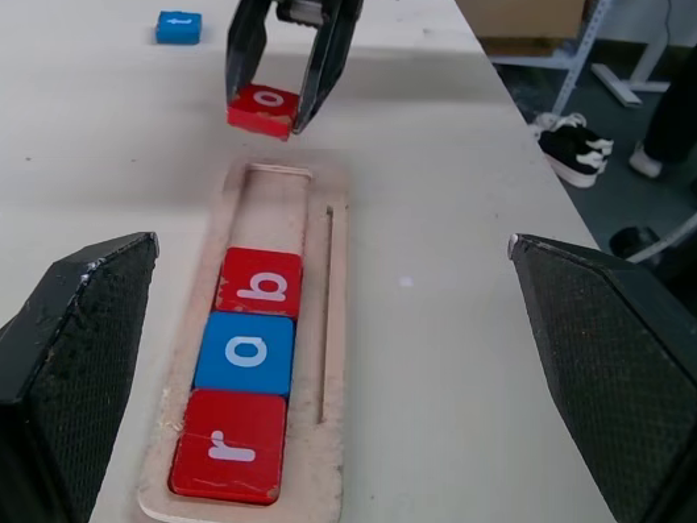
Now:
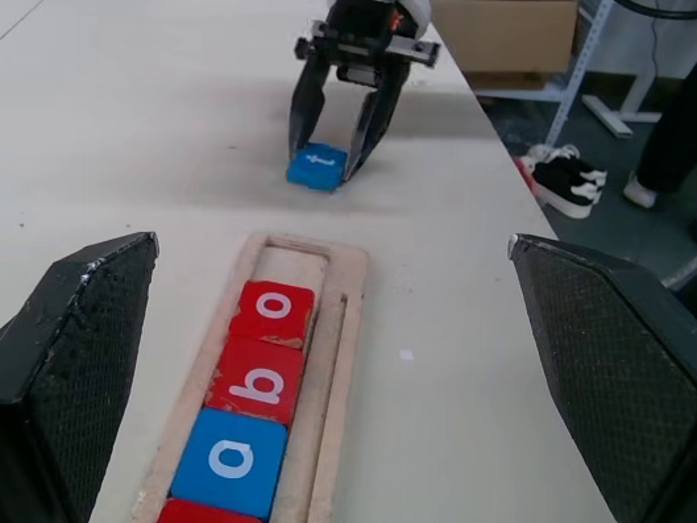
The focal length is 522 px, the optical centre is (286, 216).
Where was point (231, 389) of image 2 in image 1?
[242, 295]
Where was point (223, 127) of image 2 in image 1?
hidden
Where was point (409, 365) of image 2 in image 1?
[415, 280]
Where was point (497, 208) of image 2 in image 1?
[504, 143]
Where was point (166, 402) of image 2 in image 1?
[180, 307]
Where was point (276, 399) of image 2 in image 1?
[286, 304]
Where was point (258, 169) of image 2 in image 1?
hidden
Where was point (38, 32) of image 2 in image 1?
out of view
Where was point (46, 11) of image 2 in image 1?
out of view
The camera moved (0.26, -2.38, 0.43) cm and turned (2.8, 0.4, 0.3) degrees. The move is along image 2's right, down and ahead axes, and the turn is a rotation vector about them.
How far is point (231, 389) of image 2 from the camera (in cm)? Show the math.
In image 1: (242, 295)
Lens distortion: small
Without the rotation = (242, 295) rotated by (-2.8, -0.4, -0.3) degrees = (238, 322)
Parallax in y = 322 − 389 = -67 px
Pixels from centre = 322 − 216 = 106 px
Depth = (focal length × move down − pixels from centre × move ahead) / parallax = (522 × (-2.38) − 106 × 0.43) / (-67) = (-1242.36 − 45.58) / (-67) = -1287.94 / (-67) = 19.2 cm
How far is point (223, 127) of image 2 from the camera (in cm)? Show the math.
In image 1: hidden, so can't triangulate
Depth ≈ 33.6 cm
